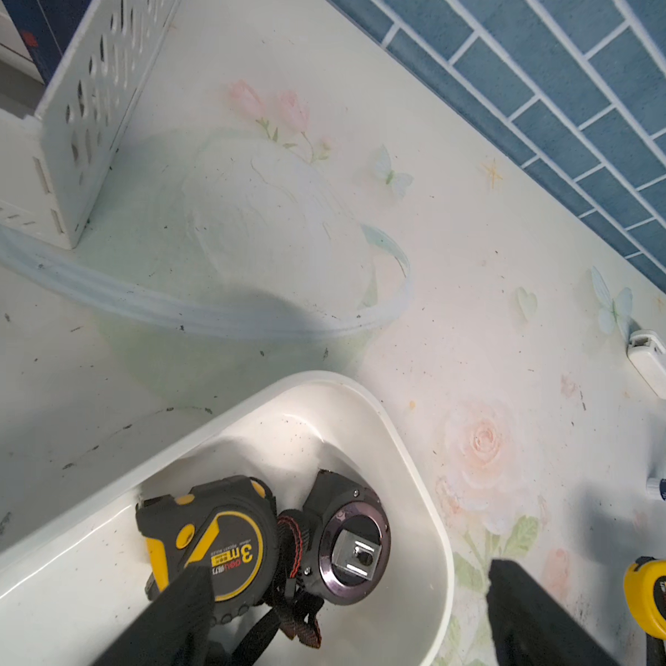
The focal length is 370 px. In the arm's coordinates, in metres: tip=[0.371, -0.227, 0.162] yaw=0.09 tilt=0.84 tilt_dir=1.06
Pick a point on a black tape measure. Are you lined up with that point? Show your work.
Black tape measure: pixel (211, 528)
Going straight down, the gripper lands at: (229, 500)
Error right in the picture ≈ -0.008 m
Error up in the picture ≈ -0.012 m
Picture right, in the arm's axes = (cos(yaw), sin(yaw)) = (cos(0.09), sin(0.09)) = (0.996, 0.090)
Picture up, in the arm's axes = (-sin(yaw), cos(yaw)) = (-0.090, 0.996)
Move = error right × picture right + error up × picture up = -0.008 × (0.996, 0.090) + (-0.012) × (-0.090, 0.996) = (-0.007, -0.013) m
New position = tip + move = (0.371, -0.227) + (-0.007, -0.013) = (0.364, -0.240) m
Length of the move = √((-0.007)² + (-0.013)²) = 0.015 m
Lined up (within 0.02 m)? 0.015 < 0.02, so yes
